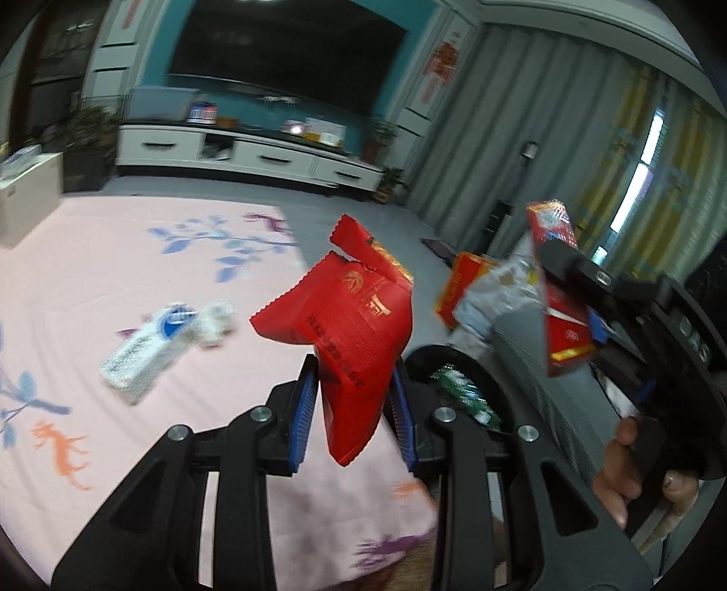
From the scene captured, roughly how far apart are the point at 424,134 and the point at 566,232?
2.777 metres

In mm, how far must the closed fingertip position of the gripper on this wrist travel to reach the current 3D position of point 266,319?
46

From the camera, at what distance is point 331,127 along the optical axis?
1.983m

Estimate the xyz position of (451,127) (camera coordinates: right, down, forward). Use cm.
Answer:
(93.5, -156.4, 220.5)

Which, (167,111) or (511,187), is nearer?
(167,111)

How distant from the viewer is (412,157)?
98.85 inches

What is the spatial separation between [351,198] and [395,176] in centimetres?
54.2

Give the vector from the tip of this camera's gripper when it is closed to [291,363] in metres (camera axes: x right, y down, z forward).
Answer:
(-0.072, 0.048, 0.185)

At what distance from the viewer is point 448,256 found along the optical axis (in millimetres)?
2051

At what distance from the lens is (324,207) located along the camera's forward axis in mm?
1925

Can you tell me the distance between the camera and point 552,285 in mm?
115

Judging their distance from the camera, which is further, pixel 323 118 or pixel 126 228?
pixel 323 118

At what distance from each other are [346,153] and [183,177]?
1.254 m

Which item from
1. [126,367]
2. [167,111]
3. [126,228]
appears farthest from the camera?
[167,111]

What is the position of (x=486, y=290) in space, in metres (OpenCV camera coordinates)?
(0.521, -0.009, 1.002)

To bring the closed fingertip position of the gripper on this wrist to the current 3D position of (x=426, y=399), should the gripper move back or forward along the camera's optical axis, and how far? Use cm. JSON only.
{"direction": "back", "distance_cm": 4.5}

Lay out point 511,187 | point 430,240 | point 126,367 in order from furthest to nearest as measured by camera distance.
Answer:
point 430,240 → point 511,187 → point 126,367

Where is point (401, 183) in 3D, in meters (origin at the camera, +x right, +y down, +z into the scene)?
(0.475, -1.067, 2.575)

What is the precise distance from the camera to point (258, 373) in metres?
0.286

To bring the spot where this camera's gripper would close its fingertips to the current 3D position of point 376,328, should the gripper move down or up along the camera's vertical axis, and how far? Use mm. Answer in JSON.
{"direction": "up", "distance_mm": 22}

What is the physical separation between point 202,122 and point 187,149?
0.667ft

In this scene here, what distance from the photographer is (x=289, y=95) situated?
5.440 feet

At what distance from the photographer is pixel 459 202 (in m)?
2.243

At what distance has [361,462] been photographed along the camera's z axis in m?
0.246

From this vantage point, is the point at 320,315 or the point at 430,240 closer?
the point at 320,315

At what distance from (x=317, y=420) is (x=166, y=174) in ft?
6.376

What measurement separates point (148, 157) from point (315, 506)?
198.8 cm
